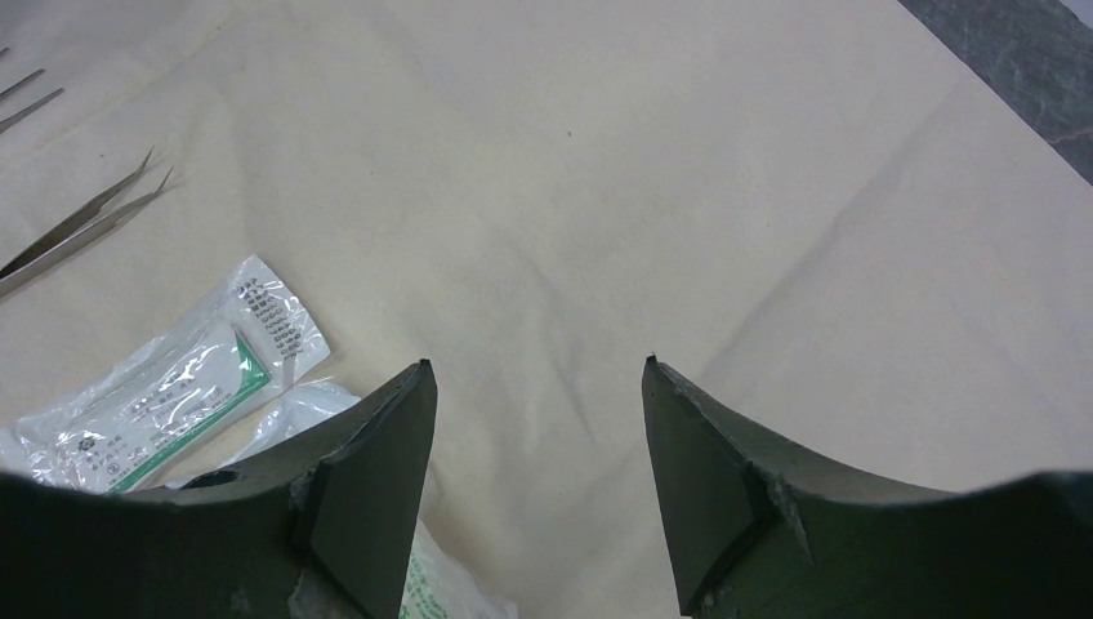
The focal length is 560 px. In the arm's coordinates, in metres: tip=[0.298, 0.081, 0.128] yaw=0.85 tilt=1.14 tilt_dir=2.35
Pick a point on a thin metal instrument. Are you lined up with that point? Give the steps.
Thin metal instrument: pixel (85, 226)
Where the gripper would land if lowered straight down: (498, 406)
Gap right in the image: about -0.189 m
Gap up in the image: about 0.077 m
Image right, in the arm's axes = (cos(yaw), sin(yaw)) = (cos(0.85), sin(0.85)) = (0.660, 0.751)
Image up, in the arm's axes = (-sin(yaw), cos(yaw)) = (-0.751, 0.660)
Move = gap right * image right + gap up * image up = -0.189 * (0.660, 0.751) + 0.077 * (-0.751, 0.660) = (-0.183, -0.091) m
Goal = tip + move = (0.298, 0.081) + (-0.183, -0.091) = (0.115, -0.010) m
Distance to move = sqrt((-0.183)^2 + (-0.091)^2) = 0.204 m
Lined up (within 0.02 m)? 0.204 >= 0.02, so no
